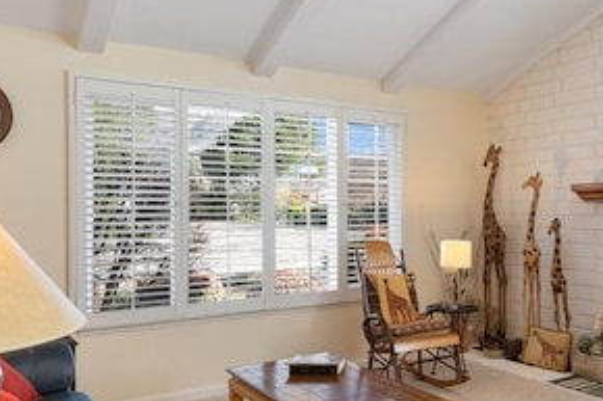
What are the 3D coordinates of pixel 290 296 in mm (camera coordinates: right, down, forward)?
(-60, 779, 4945)

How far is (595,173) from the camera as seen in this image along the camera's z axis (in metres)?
4.68

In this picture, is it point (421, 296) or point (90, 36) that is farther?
point (421, 296)

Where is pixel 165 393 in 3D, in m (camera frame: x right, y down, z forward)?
(-0.93, 1.39, 4.52)

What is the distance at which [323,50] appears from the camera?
15.9 ft

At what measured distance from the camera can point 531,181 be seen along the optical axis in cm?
517

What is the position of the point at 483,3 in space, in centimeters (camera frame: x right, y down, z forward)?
(138, -150, 439)

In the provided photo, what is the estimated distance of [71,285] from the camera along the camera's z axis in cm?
430

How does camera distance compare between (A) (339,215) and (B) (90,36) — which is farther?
(A) (339,215)

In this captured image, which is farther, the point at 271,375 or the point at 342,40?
the point at 342,40

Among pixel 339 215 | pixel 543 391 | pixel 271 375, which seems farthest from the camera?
pixel 339 215

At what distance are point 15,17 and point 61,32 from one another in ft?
0.87

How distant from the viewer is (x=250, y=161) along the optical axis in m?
4.83

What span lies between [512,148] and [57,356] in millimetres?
4183

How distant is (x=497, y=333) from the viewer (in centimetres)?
541

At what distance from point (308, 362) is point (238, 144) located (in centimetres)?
195

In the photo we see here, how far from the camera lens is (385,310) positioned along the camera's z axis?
4627 mm

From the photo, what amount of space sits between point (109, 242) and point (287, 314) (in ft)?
4.74

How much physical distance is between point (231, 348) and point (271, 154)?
1.53 m

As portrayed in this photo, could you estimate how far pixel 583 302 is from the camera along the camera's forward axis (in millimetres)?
4782

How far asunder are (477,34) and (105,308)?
3506mm

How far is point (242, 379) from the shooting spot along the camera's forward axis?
3.42m

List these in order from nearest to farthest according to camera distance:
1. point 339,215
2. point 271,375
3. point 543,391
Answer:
point 271,375
point 543,391
point 339,215
